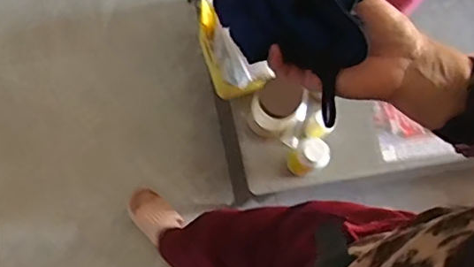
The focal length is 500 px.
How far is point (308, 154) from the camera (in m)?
0.970
